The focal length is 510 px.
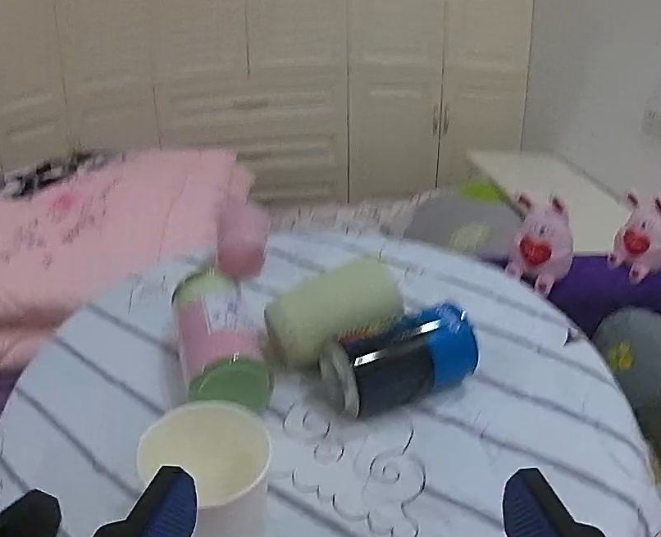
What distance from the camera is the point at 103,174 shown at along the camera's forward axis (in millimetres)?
1391

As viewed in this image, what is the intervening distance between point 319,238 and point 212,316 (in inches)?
10.88

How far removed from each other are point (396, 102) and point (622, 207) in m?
1.02

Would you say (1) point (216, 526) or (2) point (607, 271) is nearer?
(1) point (216, 526)

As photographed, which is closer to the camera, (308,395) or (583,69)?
(308,395)

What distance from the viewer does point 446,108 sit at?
2083 mm

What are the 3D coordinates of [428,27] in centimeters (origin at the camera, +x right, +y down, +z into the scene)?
(39.2, -101.4, 190.8)

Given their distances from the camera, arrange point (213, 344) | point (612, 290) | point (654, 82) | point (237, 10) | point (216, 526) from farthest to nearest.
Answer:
point (237, 10), point (654, 82), point (612, 290), point (213, 344), point (216, 526)

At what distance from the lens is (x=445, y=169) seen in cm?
221.5

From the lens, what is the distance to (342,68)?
197.0 centimetres

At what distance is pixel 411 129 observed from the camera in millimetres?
2119

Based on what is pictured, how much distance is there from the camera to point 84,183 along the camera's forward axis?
1.34m

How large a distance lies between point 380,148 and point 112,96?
1.16 m

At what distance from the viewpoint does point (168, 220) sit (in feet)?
3.81

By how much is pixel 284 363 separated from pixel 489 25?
2007 mm

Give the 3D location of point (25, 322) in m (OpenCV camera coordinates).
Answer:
(-0.612, 0.087, 0.881)

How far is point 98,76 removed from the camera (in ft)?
6.06
